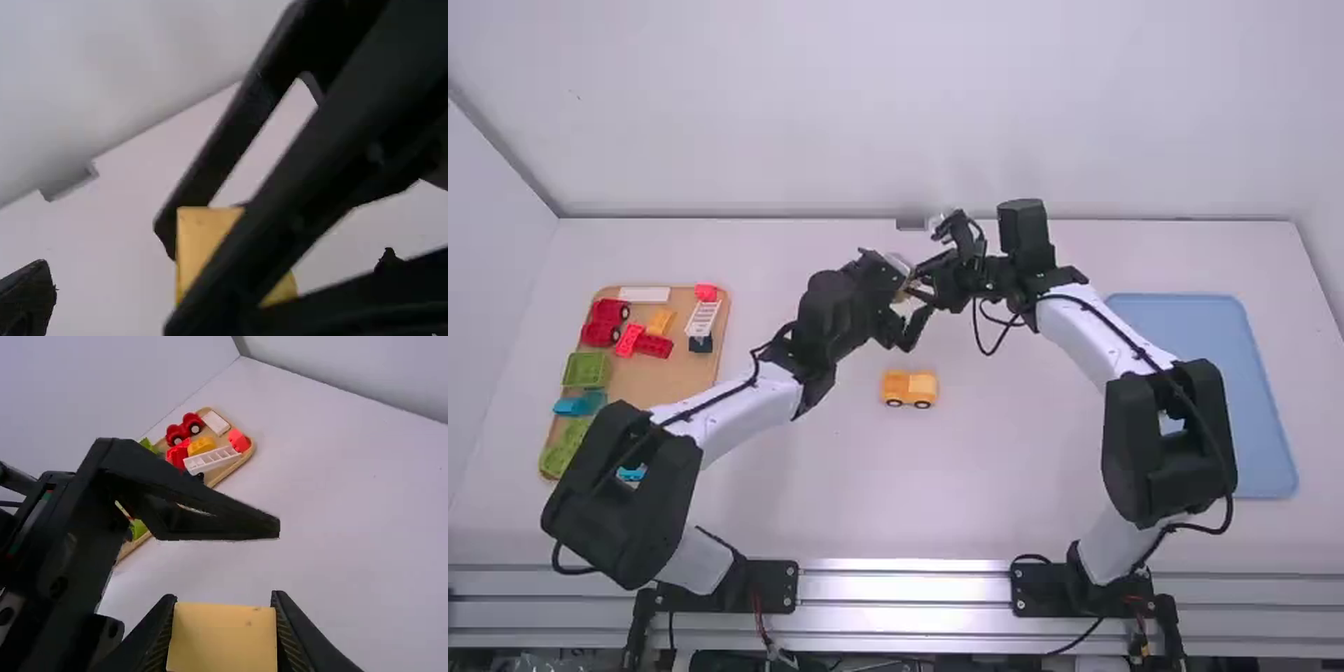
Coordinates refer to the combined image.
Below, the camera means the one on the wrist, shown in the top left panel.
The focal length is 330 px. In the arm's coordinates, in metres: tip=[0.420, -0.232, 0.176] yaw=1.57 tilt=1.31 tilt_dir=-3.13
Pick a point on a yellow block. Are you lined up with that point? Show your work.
Yellow block: at (196, 242)
Spot straight below the gripper: (215, 276)
Offset right in the picture ≈ -0.003 m
Offset up in the picture ≈ -0.003 m
Picture right, in the arm's axes = (cos(yaw), sin(yaw)) = (cos(1.57), sin(1.57)) = (0.001, 1.000)
Picture up, in the arm's axes = (-sin(yaw), cos(yaw)) = (-1.000, 0.001)
Move = offset right × picture right + offset up × picture up = -0.003 × (0.001, 1.000) + (-0.003) × (-1.000, 0.001) = (0.003, -0.003) m
Target = tip + move = (0.420, -0.232) + (0.003, -0.003) = (0.423, -0.235) m
Distance to move = √(0.003² + (-0.003)²) = 0.004 m
Lined up (within 0.02 m)? 0.004 < 0.02, so yes
